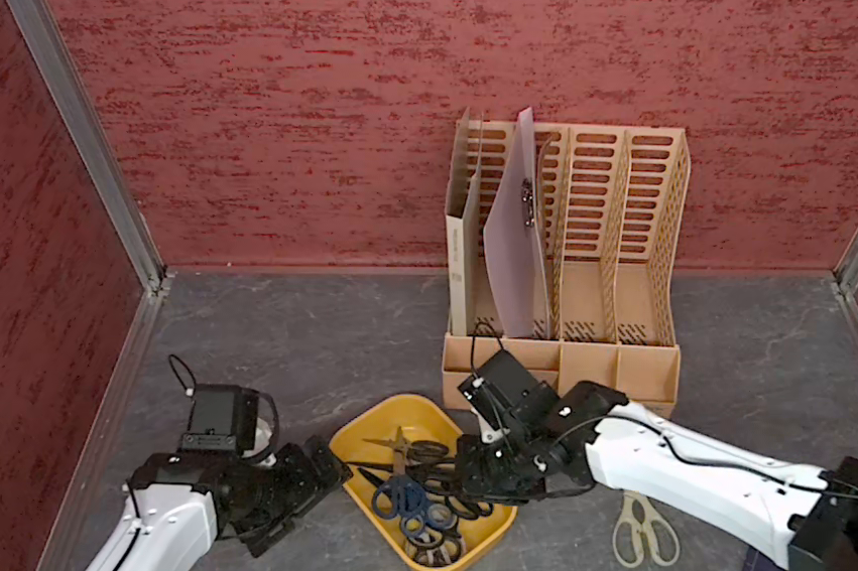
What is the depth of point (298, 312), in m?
1.183
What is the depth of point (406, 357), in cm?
112.9
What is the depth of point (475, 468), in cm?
77.3
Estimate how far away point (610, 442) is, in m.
0.595
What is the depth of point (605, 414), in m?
0.621
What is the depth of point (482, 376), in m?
0.690
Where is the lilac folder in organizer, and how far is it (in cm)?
(521, 297), 109.9 cm
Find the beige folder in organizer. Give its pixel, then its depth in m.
(460, 297), 0.963 m
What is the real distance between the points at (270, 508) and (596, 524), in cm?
42.9
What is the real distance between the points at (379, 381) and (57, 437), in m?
0.447
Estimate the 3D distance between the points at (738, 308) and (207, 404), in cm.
86.3
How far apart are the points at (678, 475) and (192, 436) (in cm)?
43.5
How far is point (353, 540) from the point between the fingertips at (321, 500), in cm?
9.6
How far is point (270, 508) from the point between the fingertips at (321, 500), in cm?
13.1
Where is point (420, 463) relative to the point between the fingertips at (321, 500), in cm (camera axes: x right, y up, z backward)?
11.1, 2.4, -11.6
